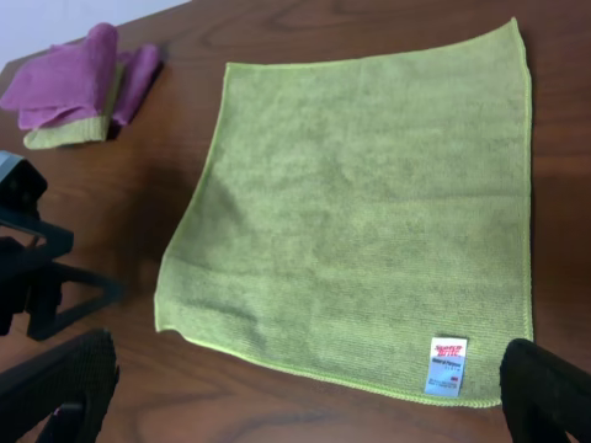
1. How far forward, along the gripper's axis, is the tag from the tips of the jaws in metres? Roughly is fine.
0.13 m
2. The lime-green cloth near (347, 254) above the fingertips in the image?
yes
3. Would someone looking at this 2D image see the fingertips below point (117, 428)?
no
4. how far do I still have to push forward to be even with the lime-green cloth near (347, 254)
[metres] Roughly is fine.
0.20 m
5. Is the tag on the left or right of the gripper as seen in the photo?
right
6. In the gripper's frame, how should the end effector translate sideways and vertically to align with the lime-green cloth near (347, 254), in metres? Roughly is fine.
0.03 m right; 0.08 m down
